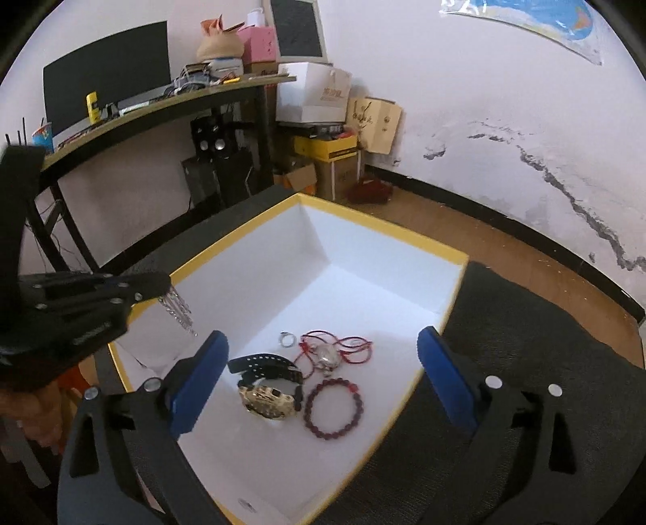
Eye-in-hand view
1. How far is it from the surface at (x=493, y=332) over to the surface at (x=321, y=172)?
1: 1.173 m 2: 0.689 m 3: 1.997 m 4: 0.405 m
1
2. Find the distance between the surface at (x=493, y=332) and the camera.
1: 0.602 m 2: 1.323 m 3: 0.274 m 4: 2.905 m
3
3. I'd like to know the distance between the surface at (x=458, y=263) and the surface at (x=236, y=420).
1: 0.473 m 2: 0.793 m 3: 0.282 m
3
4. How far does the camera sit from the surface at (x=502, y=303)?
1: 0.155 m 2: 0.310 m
2
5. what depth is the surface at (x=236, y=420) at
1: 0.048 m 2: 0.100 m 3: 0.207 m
3
